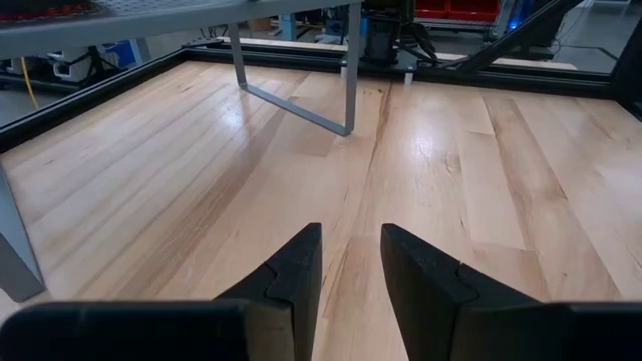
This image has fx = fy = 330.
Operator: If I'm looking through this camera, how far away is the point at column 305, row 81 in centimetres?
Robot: 52.6 cm
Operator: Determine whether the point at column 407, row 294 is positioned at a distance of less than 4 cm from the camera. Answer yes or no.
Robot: No
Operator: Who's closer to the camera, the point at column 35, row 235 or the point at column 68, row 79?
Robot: The point at column 35, row 235
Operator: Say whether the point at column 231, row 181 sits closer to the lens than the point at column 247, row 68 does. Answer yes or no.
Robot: Yes
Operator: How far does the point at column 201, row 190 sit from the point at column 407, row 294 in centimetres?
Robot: 25.8 cm
